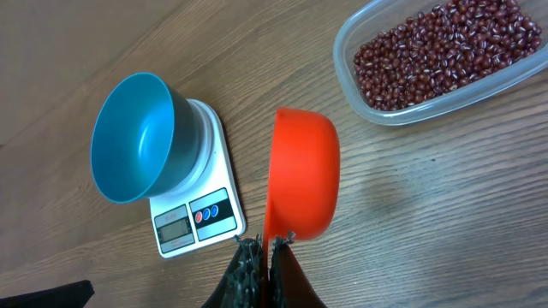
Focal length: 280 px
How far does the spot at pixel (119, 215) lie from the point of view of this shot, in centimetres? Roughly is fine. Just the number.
49
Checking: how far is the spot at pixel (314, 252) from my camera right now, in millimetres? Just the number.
309
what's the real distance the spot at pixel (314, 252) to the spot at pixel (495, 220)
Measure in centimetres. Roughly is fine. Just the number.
17
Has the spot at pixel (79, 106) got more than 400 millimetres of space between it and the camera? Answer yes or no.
Yes
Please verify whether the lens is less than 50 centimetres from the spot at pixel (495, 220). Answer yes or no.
Yes
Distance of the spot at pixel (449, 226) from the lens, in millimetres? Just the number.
252
